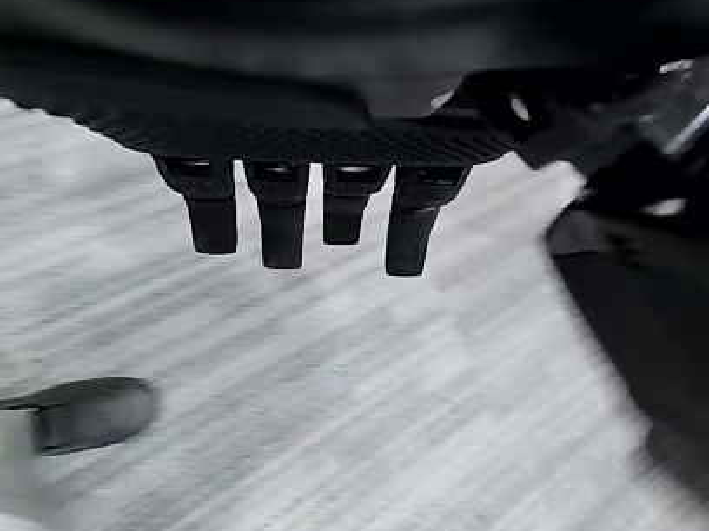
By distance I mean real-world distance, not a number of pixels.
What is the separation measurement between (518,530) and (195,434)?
1.646 feet

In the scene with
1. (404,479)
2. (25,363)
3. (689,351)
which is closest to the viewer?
(689,351)

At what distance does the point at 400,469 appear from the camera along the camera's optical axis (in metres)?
0.713

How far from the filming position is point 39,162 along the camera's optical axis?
0.570 m

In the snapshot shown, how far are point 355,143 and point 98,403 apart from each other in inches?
22.19

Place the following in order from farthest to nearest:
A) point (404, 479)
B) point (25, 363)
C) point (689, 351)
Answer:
point (404, 479), point (25, 363), point (689, 351)

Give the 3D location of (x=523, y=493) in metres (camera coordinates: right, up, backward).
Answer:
(0.253, -0.341, -0.798)

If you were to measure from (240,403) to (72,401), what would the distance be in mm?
180

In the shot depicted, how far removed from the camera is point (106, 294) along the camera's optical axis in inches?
22.94

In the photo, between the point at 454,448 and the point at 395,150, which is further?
the point at 454,448

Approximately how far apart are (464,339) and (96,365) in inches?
19.36

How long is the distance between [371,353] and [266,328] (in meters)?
0.150

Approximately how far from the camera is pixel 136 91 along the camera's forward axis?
63 millimetres

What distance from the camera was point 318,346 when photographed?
681 mm

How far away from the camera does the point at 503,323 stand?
0.818m

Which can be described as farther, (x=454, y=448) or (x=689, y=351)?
(x=454, y=448)

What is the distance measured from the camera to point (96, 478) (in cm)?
55.6

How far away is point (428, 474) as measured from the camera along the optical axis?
28.76 inches

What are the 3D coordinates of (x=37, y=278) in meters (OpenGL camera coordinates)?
(-0.339, -0.014, -0.559)

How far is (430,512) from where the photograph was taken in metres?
0.726

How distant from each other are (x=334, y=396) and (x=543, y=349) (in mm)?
365

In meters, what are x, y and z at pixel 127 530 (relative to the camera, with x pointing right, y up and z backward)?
(-0.242, -0.283, -0.564)

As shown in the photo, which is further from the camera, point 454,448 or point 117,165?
point 454,448
